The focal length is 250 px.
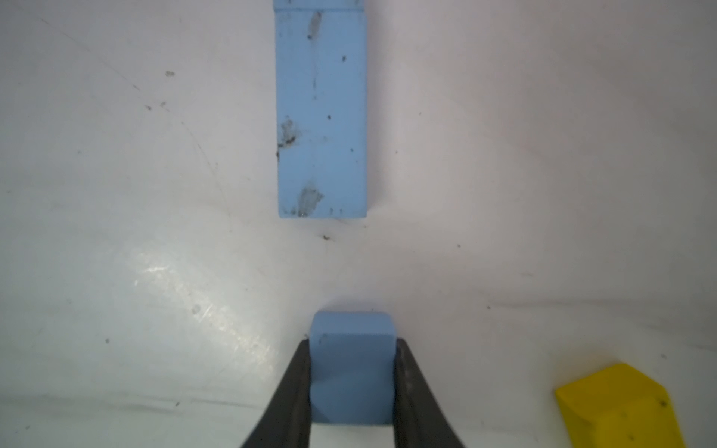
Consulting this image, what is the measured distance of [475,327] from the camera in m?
0.10

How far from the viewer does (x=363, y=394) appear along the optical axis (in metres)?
0.08

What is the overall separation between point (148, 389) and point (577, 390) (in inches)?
6.61

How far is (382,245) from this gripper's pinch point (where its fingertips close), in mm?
41

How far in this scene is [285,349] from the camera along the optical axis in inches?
3.89

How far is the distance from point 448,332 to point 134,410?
126 mm

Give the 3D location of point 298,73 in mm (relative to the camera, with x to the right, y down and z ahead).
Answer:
(-16, -42, 80)

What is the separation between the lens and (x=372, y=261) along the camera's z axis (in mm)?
97

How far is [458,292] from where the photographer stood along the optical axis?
9.9 centimetres

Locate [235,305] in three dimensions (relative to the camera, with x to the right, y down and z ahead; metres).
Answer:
(-0.044, 0.032, 0.097)

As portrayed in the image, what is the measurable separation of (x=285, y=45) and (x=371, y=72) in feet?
0.10

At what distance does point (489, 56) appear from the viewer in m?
0.09

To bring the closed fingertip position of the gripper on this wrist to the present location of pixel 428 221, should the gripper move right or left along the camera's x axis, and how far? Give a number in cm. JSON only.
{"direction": "right", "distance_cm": 2.9}

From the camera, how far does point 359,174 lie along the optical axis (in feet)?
0.27

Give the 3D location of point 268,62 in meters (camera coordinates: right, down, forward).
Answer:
(-0.030, -0.052, 0.091)

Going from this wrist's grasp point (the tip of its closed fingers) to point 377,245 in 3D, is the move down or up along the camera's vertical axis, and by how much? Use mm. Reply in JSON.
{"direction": "up", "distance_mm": 40}

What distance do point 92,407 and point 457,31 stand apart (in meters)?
0.19

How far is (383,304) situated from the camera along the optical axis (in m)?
0.10

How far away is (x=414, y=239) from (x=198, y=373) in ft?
0.32

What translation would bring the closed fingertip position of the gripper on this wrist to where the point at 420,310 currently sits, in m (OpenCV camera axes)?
(0.027, -0.015, 0.004)

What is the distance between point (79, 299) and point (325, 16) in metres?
0.13

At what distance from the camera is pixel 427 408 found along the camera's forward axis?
64 mm
